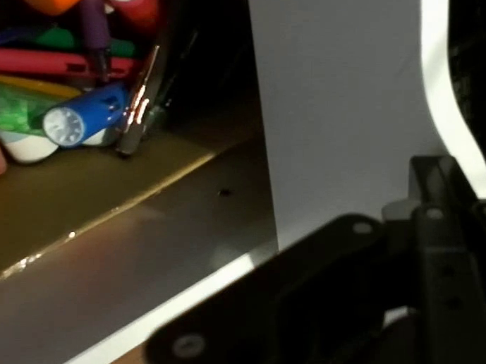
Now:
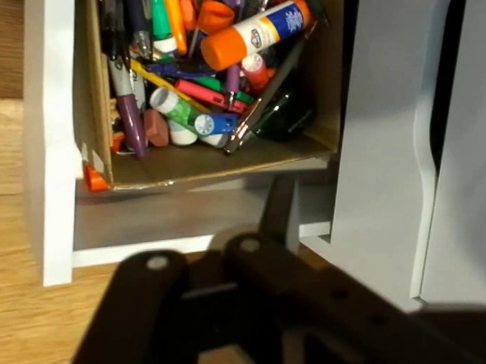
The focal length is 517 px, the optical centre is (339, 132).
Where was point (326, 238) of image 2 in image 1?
hidden
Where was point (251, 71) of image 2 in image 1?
[125, 0]
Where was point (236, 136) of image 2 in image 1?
[133, 120]
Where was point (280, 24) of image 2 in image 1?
out of view
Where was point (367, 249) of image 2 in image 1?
hidden
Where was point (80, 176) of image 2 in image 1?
out of view
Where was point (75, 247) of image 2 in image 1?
out of view
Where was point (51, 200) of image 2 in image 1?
out of view
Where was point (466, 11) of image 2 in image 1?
out of view
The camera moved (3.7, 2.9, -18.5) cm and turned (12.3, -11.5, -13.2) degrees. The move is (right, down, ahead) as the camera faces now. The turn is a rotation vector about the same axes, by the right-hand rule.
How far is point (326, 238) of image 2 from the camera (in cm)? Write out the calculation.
Match in image 1: hidden, so can't triangulate
Depth by eye ≈ 45.2 cm
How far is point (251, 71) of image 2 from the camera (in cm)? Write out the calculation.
Match in image 1: (125, 0)
Lens distortion: small
Corrected for the turn = (125, 0) rotated by (-12.3, 11.5, 13.2) degrees = (263, 87)
Shift in y = 87 - 71 = 16 px
Pixels from centre = 87 - 132 = -45 px
Depth = (focal length · move down - pixels from centre · move ahead) / shift = (517 · 2.9 - (-45) · (-18.5)) / 16 = (1499.3 - 832.5) / 16 = 666.8 / 16 = 41.7 cm
